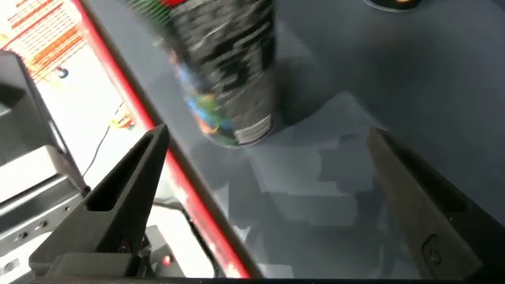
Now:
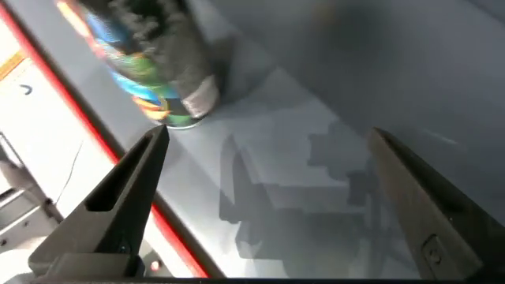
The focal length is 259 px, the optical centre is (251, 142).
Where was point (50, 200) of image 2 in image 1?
[88, 189]
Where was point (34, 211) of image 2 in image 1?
[74, 197]
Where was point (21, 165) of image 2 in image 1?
[66, 150]
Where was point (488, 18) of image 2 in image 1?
out of view
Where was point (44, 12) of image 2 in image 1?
[119, 14]
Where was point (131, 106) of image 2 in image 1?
[195, 115]
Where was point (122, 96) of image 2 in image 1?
[187, 105]
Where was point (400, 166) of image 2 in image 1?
on the gripper
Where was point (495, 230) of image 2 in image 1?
on the gripper
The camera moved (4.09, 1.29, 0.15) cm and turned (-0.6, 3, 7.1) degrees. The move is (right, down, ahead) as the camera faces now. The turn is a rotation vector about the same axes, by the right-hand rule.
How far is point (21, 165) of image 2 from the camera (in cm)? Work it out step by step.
Same point in image 1: (66, 150)
Lens distortion: small
Without the rotation = (66, 150) rotated by (0.6, -3, -7.1) degrees = (47, 172)
Shift in x = 47 - 21 = 26 px
Pixels from centre = 47 - 251 = -204 px
Depth = (focal length * move right - pixels from centre * move ahead) / shift = (259 * 4.09 - (-204) * 0.15) / 26 = (1059.31 - (-30.6)) / 26 = 1089.91 / 26 = 41.9 cm
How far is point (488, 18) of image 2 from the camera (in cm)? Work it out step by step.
Same point in image 1: out of view, so can't triangulate
Estimated depth ≈ 23.2 cm
